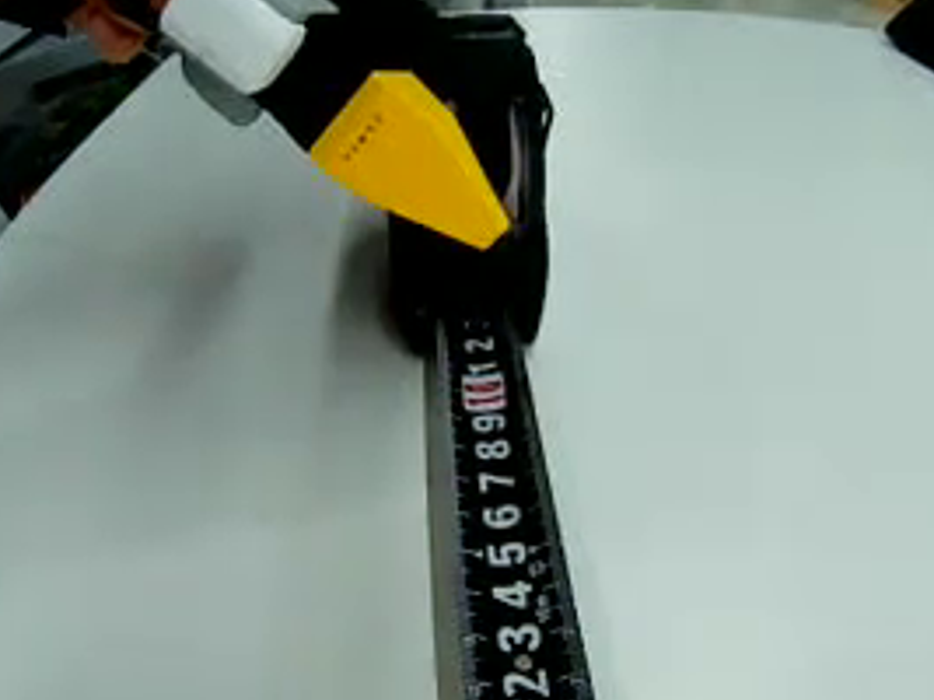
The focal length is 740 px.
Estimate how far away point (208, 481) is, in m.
0.180
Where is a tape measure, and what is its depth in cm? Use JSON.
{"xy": [522, 670], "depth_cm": 12.1}
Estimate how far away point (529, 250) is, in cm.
21.4
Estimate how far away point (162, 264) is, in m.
0.256
